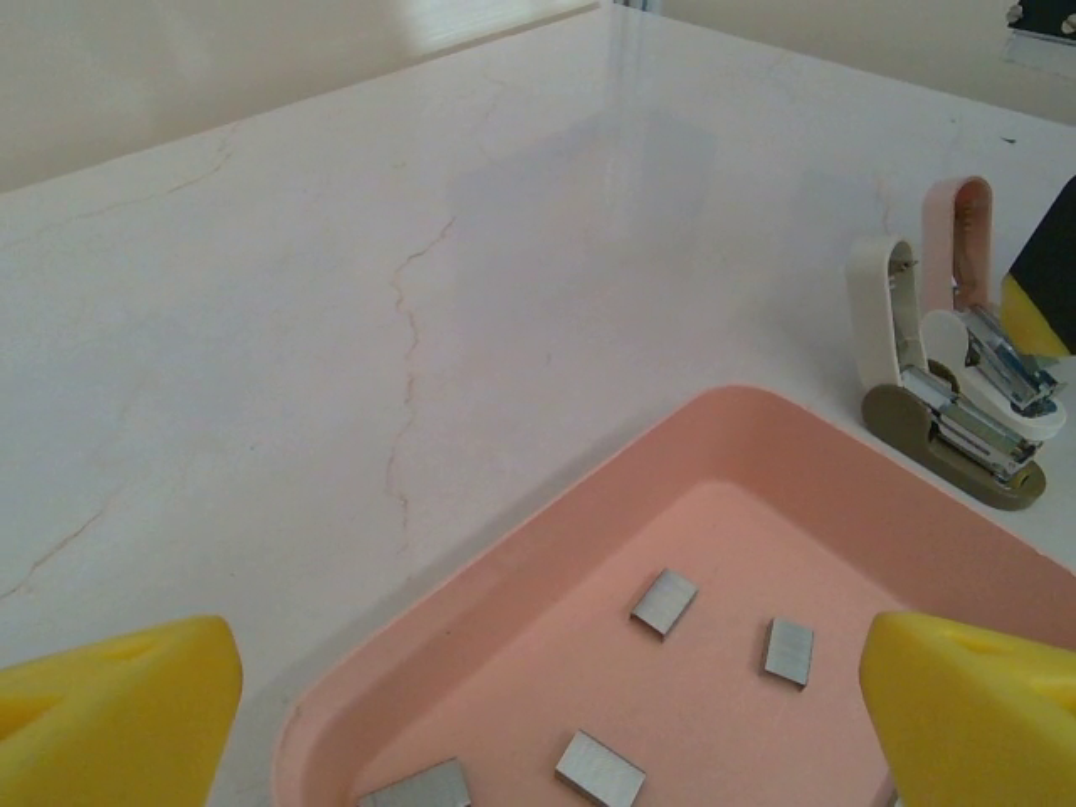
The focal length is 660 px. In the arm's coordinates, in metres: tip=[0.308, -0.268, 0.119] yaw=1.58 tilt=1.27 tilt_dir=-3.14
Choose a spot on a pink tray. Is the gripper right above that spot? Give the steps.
Pink tray: pixel (505, 621)
Spot straight below the gripper: below the image
Gap right in the image ≈ -0.012 m
Gap up in the image ≈ 0.052 m
Image right, in the arm's axes = (cos(yaw), sin(yaw)) = (cos(1.58), sin(1.58)) = (-0.009, 1.000)
Image up, in the arm's axes = (-sin(yaw), cos(yaw)) = (-1.000, -0.009)
Move = gap right × image right + gap up × image up = -0.012 × (-0.009, 1.000) + 0.052 × (-1.000, -0.009) = (-0.052, -0.012) m
Goal = tip + move = (0.308, -0.268) + (-0.052, -0.012) = (0.256, -0.280) m
Length of the move = √((-0.052)² + (-0.012)²) = 0.053 m
Lined up (within 0.02 m)? 0.053 ≥ 0.02, so no
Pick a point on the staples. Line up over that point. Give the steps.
Staples: pixel (666, 602)
Spot straight below the gripper: below the image
Gap right in the image ≈ 0.038 m
Gap up in the image ≈ 0.063 m
Image right, in the arm's axes = (cos(yaw), sin(yaw)) = (cos(1.58), sin(1.58)) = (-0.009, 1.000)
Image up, in the arm's axes = (-sin(yaw), cos(yaw)) = (-1.000, -0.009)
Move = gap right × image right + gap up × image up = 0.038 × (-0.009, 1.000) + 0.063 × (-1.000, -0.009) = (-0.063, 0.037) m
Goal = tip + move = (0.308, -0.268) + (-0.063, 0.037) = (0.245, -0.231) m
Length of the move = √((-0.063)² + 0.037²) = 0.073 m
Lined up before the move (within 0.02 m)? 0.073 ≥ 0.02, so no
